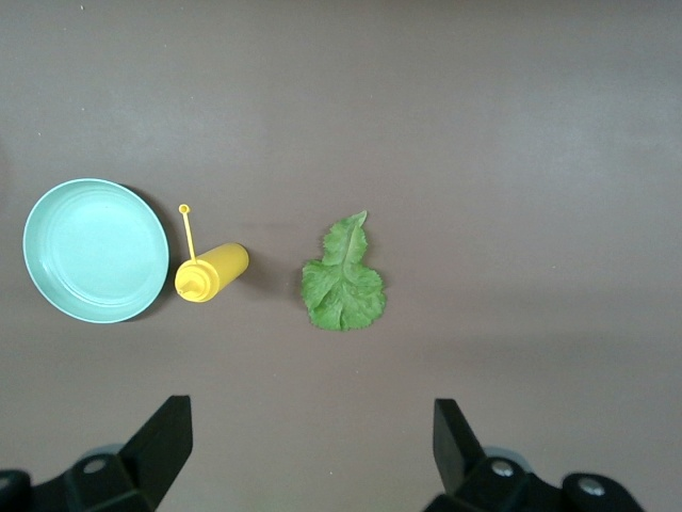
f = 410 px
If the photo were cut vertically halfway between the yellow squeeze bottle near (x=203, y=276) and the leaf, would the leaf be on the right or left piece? right
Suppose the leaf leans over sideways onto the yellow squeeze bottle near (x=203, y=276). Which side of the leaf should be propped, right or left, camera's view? left
